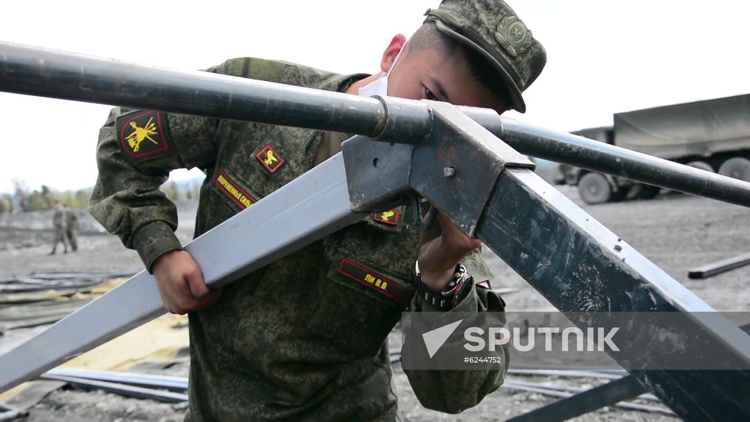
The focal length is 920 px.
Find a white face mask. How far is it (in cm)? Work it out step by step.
Pixel: (380, 82)
Opposite edges: (367, 96), (406, 44)
Span in the image = sqrt((406 - 367)**2 + (96 - 44)**2) = 65 px
True span ~ 10.3 cm
Distance = focal length * true span / span in the image = 920 * 10.3 / 65 = 145.8 cm
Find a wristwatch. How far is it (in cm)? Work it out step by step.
Pixel: (448, 292)
Opposite edges: (418, 294), (473, 281)
Span in the image = sqrt((473 - 418)**2 + (294 - 281)**2) = 57 px
True span ~ 8.8 cm
Distance = focal length * true span / span in the image = 920 * 8.8 / 57 = 142.0 cm
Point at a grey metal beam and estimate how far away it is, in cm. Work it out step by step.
Pixel: (122, 388)
Opposite edges: (41, 376), (187, 400)
Span in the image = sqrt((187 - 41)**2 + (400 - 376)**2) = 148 px
True span ~ 48.8 cm
Distance = focal length * true span / span in the image = 920 * 48.8 / 148 = 303.4 cm
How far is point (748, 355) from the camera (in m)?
0.85
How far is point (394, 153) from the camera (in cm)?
108.8
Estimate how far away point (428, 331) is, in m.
1.45
